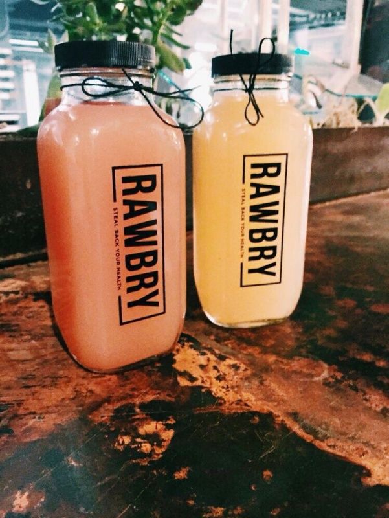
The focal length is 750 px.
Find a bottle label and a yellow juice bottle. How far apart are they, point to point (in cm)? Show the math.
Bottle label: at (139, 240), depth: about 40.8 cm
Yellow juice bottle: at (250, 195), depth: about 44.6 cm
Difference across the image: about 6.9 cm
Depth difference = 44.6 - 40.8 = 3.8 cm
Total distance = sqrt(difference across the image^2 + depth difference^2) = sqrt(6.9^2 + 3.8^2) = 7.9 cm
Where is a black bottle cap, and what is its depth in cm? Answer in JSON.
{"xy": [103, 55], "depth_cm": 37.6}
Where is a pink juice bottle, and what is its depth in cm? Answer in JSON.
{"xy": [112, 206], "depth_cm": 39.4}
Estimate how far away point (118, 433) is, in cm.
36.5
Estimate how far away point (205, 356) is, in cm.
43.2
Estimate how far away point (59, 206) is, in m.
0.402
